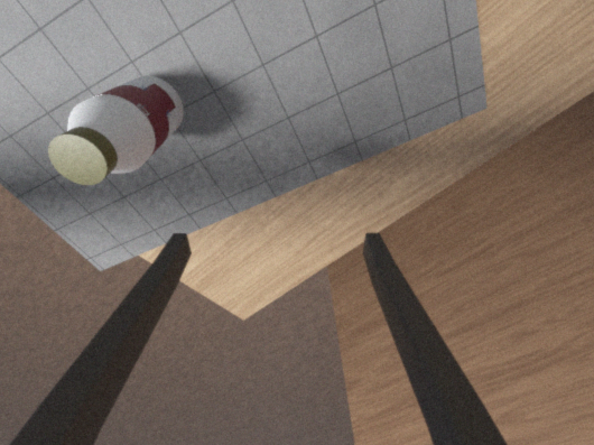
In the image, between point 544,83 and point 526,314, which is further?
point 526,314

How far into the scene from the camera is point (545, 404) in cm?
36.3

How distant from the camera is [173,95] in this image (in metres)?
0.246

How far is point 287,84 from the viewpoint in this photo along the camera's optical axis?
0.834 ft

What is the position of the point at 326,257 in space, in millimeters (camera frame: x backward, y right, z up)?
(-369, 35, -42)

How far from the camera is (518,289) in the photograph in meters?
0.457

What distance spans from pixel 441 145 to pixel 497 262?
31.7 cm

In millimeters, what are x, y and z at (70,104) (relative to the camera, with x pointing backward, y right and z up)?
(-258, -197, 102)

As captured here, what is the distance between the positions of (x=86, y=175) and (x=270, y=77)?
0.158m

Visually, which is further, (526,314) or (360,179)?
(526,314)

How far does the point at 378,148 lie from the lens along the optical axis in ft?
0.950

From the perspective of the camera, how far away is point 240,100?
0.260m

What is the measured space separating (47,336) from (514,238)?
222.4cm

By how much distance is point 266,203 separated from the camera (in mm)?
323

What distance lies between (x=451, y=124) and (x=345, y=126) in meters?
0.098

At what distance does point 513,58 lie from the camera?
25.0 cm
